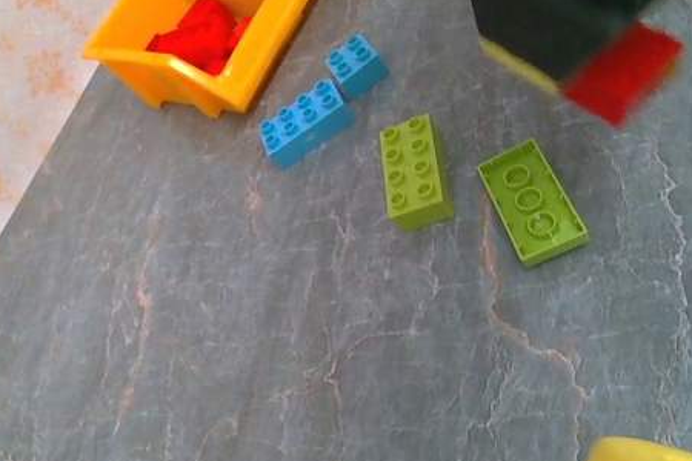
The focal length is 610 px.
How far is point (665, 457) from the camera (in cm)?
8.1
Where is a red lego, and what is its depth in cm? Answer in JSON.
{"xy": [628, 69], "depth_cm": 21.0}
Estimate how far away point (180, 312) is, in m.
0.427
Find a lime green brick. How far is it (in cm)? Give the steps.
Location: (543, 223)
Opposite edges: (501, 219), (562, 189)
Size in the image = sqrt((562 - 501)**2 + (219 - 189)**2) = 68 px
Real size ~ 3.2 cm
Depth = focal length * real size / size in the image = 610 * 3.2 / 68 = 28.7 cm
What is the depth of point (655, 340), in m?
0.252
